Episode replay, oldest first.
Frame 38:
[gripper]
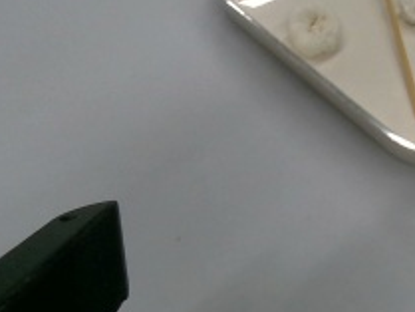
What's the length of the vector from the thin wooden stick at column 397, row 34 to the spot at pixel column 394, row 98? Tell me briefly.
Straight line: 1.4 in.
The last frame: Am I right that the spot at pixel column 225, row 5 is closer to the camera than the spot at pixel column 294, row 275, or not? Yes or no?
no
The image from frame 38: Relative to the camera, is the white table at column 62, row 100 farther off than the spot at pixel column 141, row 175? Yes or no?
yes
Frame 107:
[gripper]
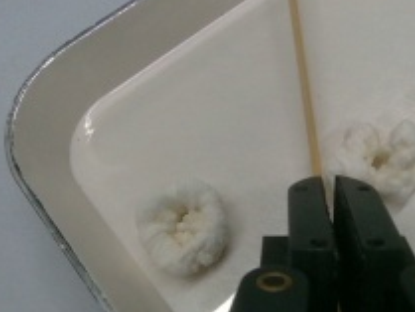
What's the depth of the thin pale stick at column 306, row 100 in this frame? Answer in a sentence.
Its depth is about 5.1 in.
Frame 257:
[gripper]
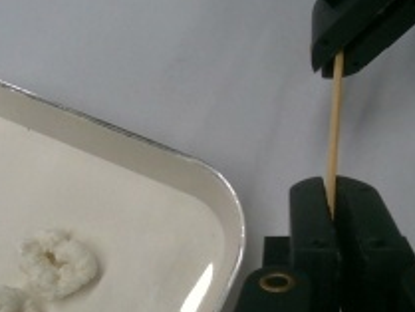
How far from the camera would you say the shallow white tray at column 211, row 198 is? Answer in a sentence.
It's about 6.1 in away.
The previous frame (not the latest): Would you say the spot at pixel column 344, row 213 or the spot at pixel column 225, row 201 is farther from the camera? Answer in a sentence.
The spot at pixel column 225, row 201 is further away.
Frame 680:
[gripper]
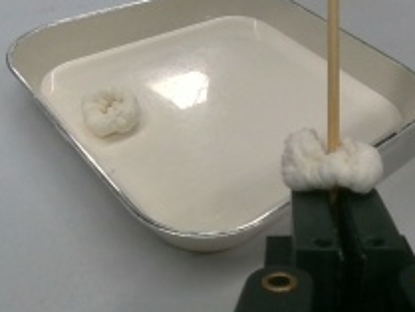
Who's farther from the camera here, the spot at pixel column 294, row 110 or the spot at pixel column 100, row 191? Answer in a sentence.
I'd go with the spot at pixel column 294, row 110.
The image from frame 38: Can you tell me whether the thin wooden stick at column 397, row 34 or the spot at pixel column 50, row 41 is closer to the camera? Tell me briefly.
Should be the thin wooden stick at column 397, row 34.
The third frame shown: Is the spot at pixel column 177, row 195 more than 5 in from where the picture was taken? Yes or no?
yes
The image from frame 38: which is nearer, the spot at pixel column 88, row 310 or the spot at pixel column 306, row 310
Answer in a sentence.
The spot at pixel column 88, row 310 is the nearer one.
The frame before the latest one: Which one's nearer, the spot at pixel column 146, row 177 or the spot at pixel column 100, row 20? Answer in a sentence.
That would be the spot at pixel column 146, row 177.
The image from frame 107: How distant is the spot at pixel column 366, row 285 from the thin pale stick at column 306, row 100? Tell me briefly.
About 2.9 in.
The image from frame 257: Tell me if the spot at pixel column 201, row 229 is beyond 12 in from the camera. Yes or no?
no
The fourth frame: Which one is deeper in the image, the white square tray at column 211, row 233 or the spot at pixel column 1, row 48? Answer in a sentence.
The spot at pixel column 1, row 48 is deeper.
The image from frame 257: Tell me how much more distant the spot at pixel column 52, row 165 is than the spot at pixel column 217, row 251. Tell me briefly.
Around 1.1 in, I think.
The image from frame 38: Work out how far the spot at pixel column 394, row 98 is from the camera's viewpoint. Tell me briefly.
Approximately 6.4 in.
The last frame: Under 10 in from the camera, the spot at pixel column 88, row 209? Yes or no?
yes
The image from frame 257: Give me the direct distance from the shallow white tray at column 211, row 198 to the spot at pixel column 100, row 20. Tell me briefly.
roughly 4.2 in
